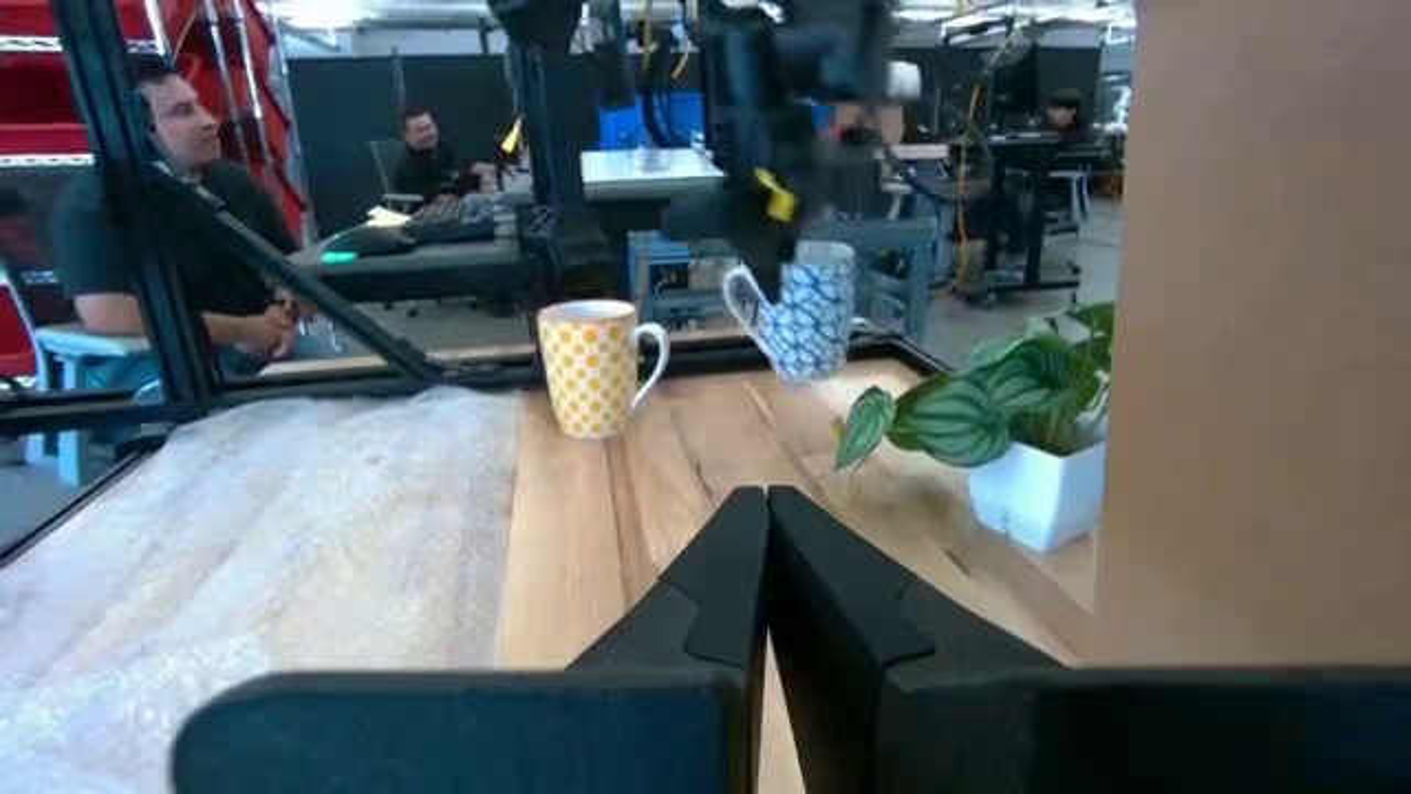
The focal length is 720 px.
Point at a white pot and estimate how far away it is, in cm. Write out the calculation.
Pixel: (1037, 492)
Endpoints: (1036, 448), (1039, 549)
Apparent span = sqrt((1039 - 1036)^2 + (549 - 448)^2) = 101 px
Physical span ≈ 6.0 cm
Depth = focal length * physical span / apparent span = 720 * 6.0 / 101 = 42.8 cm
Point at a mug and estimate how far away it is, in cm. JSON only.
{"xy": [589, 331], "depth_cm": 56.9}
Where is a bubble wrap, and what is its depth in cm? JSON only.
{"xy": [292, 550], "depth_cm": 41.9}
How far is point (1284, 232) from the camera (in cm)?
16.8
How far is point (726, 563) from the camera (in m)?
0.076
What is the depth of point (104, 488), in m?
0.511
